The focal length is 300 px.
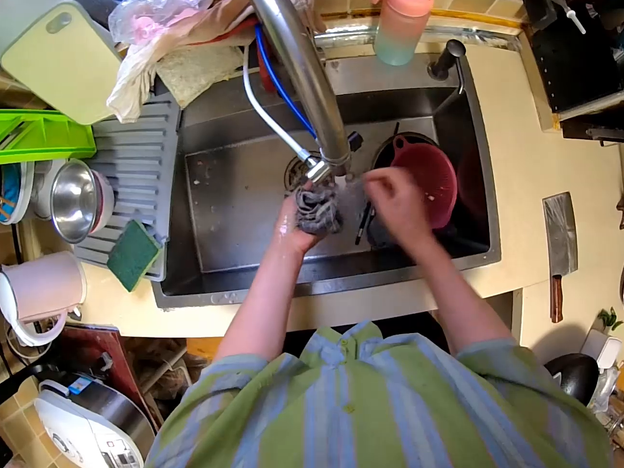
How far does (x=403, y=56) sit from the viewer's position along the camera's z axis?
1.566 ft

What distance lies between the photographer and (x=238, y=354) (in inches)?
14.68

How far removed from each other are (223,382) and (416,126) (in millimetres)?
702

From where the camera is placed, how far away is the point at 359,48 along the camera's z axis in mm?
497

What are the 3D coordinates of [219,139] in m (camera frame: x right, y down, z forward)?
(-0.257, -0.259, 0.761)

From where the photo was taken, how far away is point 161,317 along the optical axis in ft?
1.937

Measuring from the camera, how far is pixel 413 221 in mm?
407

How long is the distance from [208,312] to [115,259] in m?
0.234

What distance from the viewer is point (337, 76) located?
0.528m

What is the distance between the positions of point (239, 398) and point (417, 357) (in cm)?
21.4

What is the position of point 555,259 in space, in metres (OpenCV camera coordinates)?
(0.553, 0.064, 0.507)

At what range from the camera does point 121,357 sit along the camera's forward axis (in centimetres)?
58.0

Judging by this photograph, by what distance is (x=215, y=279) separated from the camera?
2.520 feet

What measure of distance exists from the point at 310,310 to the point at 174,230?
396mm

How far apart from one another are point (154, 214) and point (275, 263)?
293 millimetres

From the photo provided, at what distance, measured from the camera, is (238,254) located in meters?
0.761

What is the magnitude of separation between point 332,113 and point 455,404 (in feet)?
0.980

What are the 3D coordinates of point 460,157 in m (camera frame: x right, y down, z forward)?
(0.352, -0.182, 0.624)
